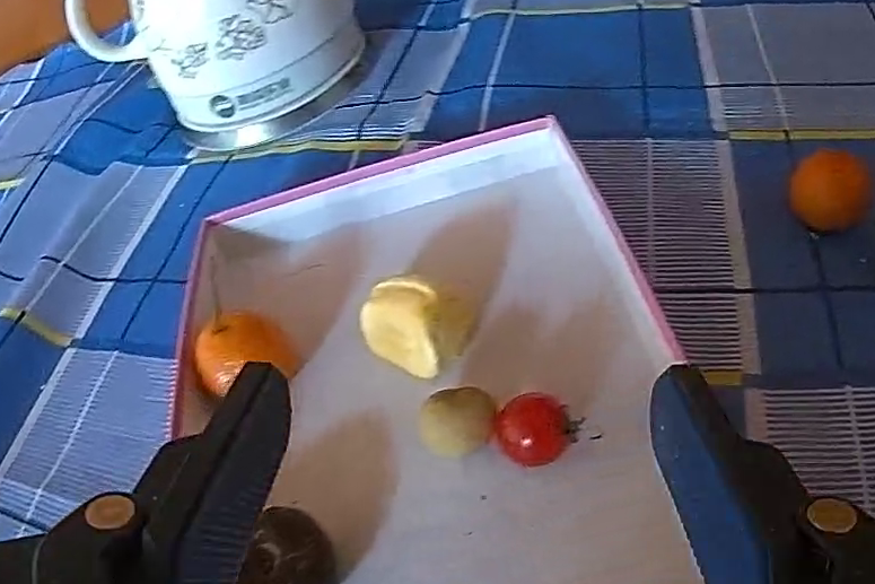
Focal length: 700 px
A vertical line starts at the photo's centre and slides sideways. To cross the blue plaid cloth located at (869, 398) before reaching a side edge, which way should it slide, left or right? right
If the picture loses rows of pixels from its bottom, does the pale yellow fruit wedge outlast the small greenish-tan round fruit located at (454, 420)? yes
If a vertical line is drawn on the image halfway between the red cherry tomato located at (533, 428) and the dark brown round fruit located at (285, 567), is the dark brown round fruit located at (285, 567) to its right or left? left
